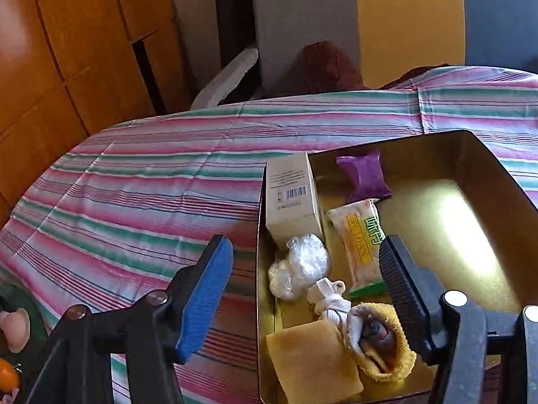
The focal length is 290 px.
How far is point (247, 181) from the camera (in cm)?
42.8
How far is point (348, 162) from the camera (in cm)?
34.8
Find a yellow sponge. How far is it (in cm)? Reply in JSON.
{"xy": [311, 363], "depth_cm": 17.5}
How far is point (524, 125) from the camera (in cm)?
42.9
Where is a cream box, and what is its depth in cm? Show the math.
Location: (290, 198)
Edges: (265, 204), (316, 196)
Apparent size = sqrt((316 - 265)^2 + (204 - 196)^2) = 52 px
Physical size ≈ 5.5 cm
Distance = focal length * physical size / apparent size = 290 * 5.5 / 52 = 30.7 cm
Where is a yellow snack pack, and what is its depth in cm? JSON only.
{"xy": [359, 243], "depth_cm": 27.6}
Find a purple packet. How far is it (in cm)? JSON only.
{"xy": [364, 179], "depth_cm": 33.7}
